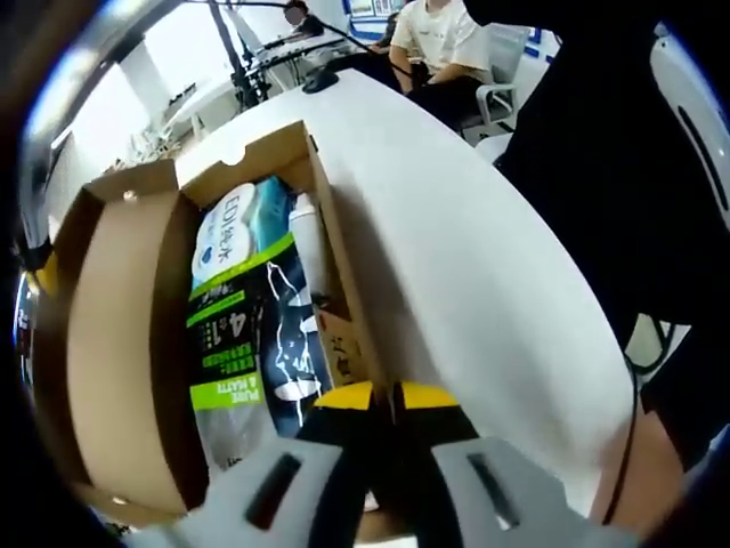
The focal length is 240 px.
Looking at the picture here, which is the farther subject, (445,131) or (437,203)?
(445,131)

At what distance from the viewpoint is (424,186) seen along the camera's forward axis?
24.0cm

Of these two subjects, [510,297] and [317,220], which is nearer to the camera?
[510,297]

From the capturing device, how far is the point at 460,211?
0.221 meters

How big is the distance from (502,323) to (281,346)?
0.532 ft

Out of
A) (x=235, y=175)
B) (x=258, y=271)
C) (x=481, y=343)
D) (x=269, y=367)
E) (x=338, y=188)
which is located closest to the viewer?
(x=269, y=367)

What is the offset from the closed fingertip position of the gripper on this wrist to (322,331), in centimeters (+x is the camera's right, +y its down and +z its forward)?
(-3.0, -2.1, 0.3)

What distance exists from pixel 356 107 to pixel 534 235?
352 mm

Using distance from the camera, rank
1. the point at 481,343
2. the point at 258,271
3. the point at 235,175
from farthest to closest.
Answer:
the point at 235,175
the point at 481,343
the point at 258,271

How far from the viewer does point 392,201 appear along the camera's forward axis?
0.237 m

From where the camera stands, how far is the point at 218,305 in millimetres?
147

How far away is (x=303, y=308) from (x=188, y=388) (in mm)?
126

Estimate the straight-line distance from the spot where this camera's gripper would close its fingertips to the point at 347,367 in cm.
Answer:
1.7

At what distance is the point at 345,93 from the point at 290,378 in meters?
0.514

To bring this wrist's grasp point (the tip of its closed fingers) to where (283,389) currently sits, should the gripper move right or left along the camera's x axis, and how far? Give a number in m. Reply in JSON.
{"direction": "left", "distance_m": 0.052}

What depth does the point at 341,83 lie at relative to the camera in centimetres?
41.9

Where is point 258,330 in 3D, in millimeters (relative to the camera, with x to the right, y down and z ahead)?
(-76, 33, 133)

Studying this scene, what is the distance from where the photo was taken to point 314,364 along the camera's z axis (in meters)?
0.119

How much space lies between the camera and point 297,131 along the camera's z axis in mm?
189

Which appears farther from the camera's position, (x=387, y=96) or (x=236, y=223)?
(x=387, y=96)

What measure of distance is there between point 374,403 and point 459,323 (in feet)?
0.359

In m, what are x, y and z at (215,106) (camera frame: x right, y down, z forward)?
(-1.577, -1.624, 1.421)

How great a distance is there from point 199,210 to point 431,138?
30.4 centimetres

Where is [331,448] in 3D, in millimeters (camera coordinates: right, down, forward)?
(-15, 53, 60)

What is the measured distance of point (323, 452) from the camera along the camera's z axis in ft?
0.188

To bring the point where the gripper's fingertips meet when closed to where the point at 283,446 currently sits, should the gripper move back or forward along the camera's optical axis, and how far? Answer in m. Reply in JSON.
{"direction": "back", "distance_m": 0.067}

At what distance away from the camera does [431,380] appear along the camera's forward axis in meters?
0.164
